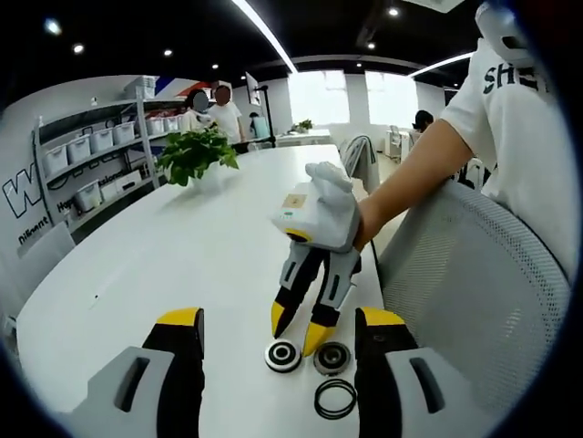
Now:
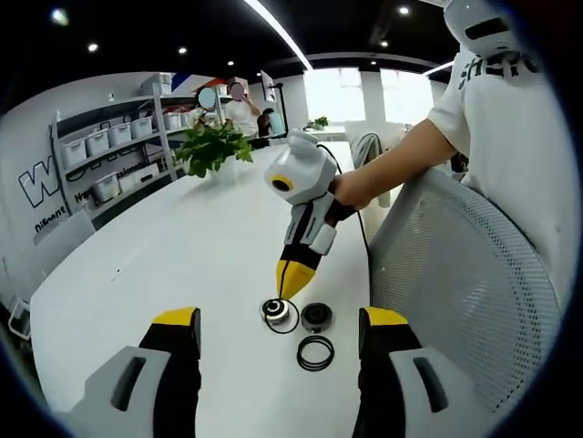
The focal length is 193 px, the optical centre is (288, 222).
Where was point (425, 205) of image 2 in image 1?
[443, 219]
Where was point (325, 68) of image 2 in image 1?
[310, 71]
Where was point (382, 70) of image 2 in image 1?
[367, 72]
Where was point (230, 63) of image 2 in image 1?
[215, 66]
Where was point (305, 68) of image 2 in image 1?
[290, 71]
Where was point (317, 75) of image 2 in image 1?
[302, 78]
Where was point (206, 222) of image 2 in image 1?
[189, 237]
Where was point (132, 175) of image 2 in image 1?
[114, 183]
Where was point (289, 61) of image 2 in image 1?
[273, 64]
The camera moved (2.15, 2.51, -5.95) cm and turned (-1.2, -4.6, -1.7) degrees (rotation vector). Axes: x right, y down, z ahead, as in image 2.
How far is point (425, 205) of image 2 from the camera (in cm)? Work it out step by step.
In image 1: (443, 219)
Lens distortion: too large to triangulate
Depth ≈ 24.3 cm
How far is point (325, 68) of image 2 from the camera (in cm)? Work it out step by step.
In image 1: (310, 71)
Lens distortion: too large to triangulate
Depth ≈ 422.9 cm
